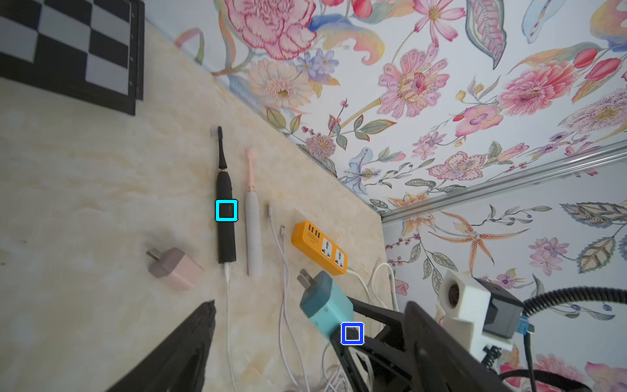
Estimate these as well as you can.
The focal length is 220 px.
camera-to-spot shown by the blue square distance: 178 mm
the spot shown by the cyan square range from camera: 335 mm
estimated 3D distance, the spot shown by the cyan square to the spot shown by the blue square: 240 mm
